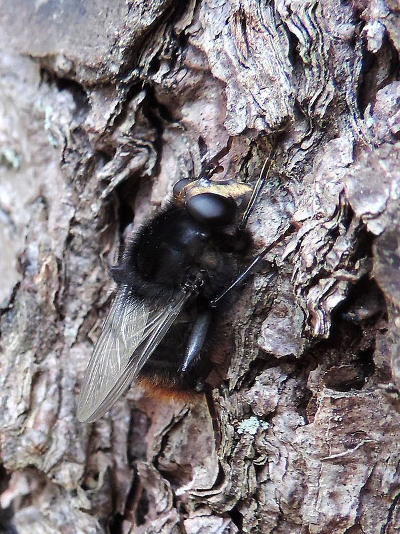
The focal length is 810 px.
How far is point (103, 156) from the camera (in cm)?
5.4
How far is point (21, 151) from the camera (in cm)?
5.9
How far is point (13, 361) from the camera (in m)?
0.06
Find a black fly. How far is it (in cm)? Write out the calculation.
Pixel: (172, 292)
Opposite edges: (94, 420), (270, 155)
Size in the image = sqrt((270 - 94)^2 + (420 - 155)^2) = 318 px
Physical size ≈ 2.0 cm
Distance from the camera = focal length * physical size / size in the image = 810 * 2.0 / 318 = 5.1 cm
